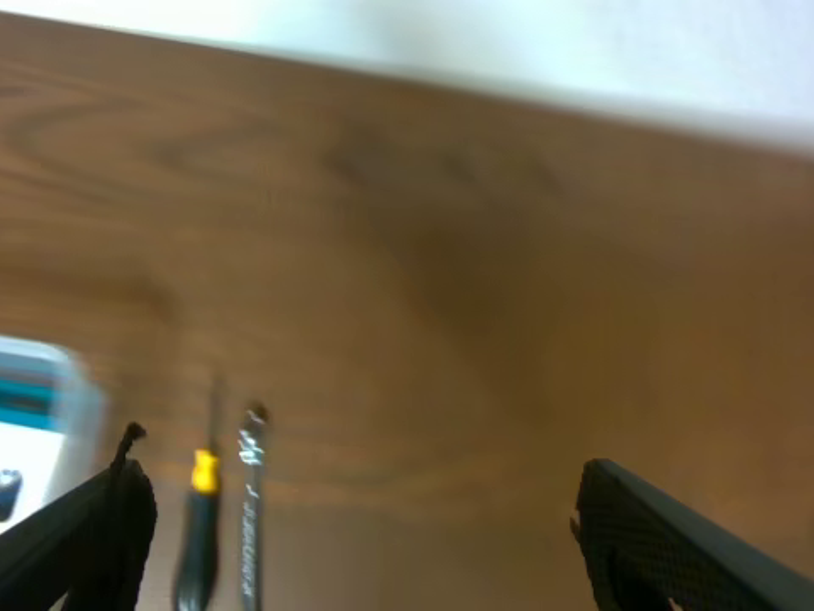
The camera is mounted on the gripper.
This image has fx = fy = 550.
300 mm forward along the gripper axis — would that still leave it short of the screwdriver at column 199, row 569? no
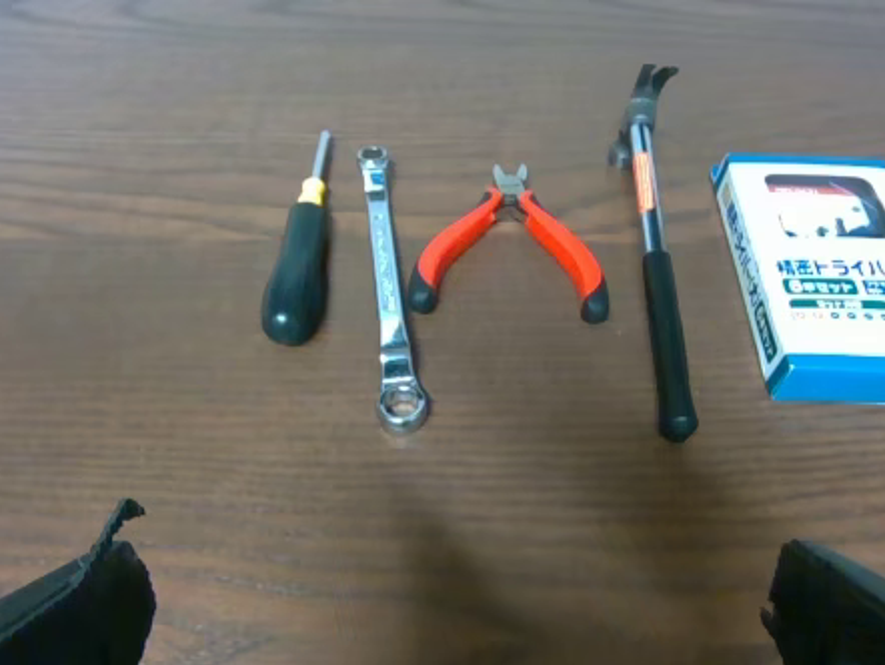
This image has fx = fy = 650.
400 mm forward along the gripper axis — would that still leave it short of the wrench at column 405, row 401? no
